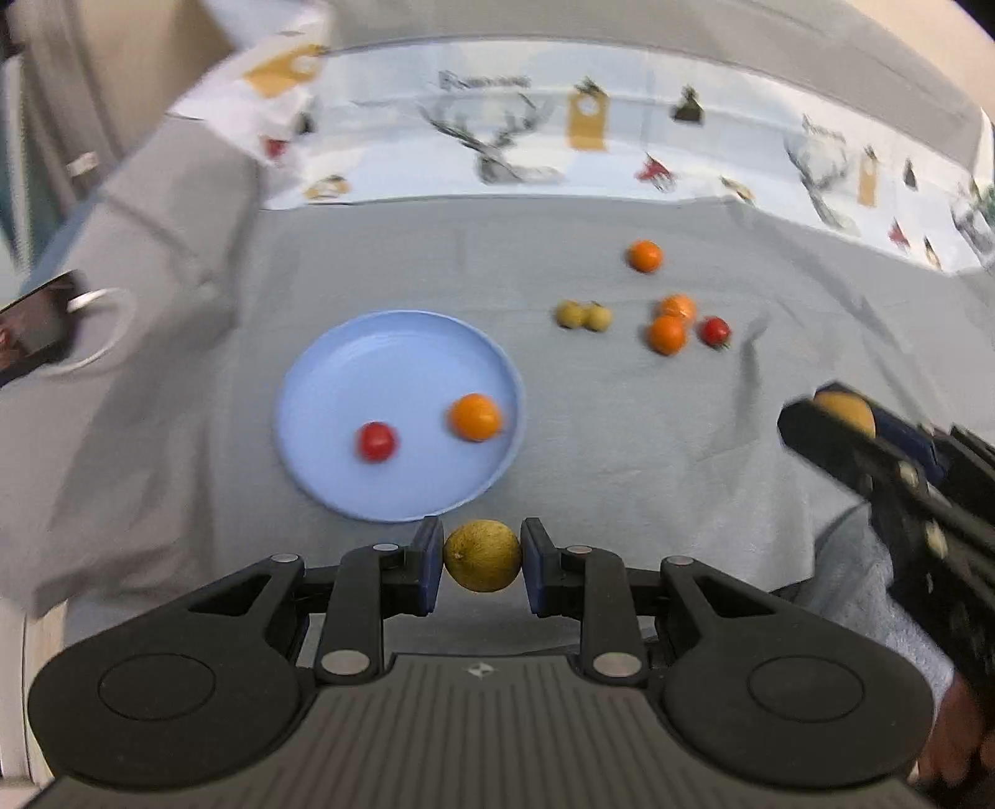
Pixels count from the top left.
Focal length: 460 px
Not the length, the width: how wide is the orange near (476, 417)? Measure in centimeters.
4.3 cm
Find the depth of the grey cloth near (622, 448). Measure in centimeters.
37.8 cm
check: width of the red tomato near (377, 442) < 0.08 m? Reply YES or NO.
YES
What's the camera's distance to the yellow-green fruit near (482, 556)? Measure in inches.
5.0 in
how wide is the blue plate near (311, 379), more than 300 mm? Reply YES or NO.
NO
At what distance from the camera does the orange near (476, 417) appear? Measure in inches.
14.0 in
